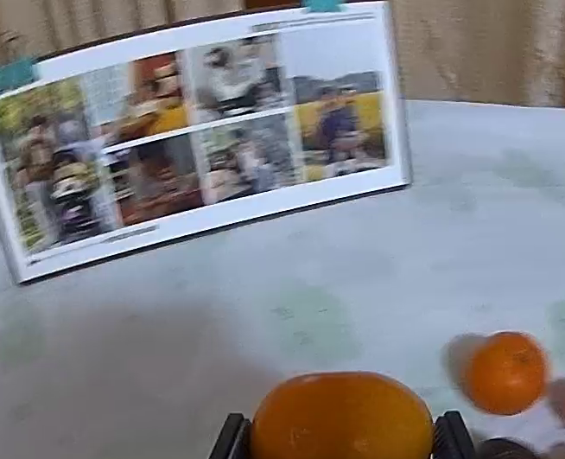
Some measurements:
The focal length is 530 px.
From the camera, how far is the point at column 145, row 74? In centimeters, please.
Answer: Its depth is about 32.9 centimeters.
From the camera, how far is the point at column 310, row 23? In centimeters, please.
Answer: Its depth is about 34.6 centimeters.
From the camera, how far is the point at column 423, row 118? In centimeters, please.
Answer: Its depth is about 45.0 centimeters.
